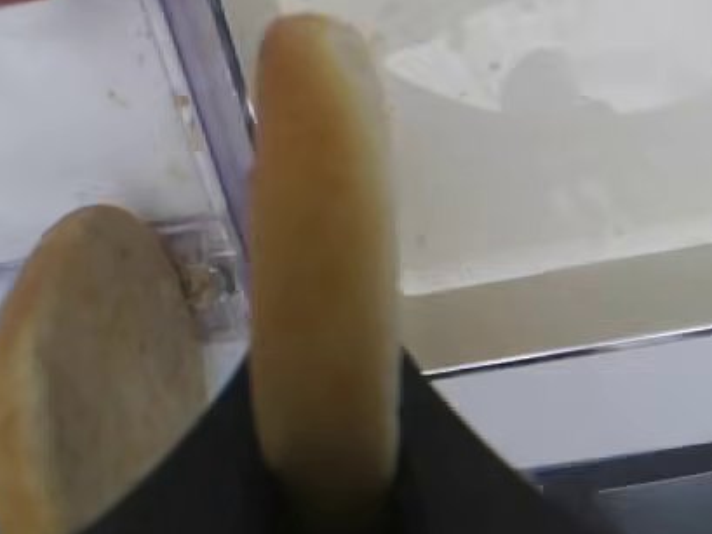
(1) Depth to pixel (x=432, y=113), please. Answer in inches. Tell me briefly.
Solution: The estimated depth of pixel (x=432, y=113) from the camera is 8.3 in.
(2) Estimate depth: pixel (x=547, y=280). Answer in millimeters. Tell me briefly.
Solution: The z-distance from the camera to pixel (x=547, y=280) is 232 mm.
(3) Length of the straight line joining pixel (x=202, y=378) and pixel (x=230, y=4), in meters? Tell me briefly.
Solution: distance from pixel (x=202, y=378) to pixel (x=230, y=4) is roughly 0.100 m
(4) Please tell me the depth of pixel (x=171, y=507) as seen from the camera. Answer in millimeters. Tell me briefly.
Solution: Measured from the camera, pixel (x=171, y=507) is 75 mm away.
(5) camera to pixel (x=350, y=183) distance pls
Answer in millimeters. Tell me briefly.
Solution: The range from the camera to pixel (x=350, y=183) is 77 mm.
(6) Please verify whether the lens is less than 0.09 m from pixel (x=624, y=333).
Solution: no
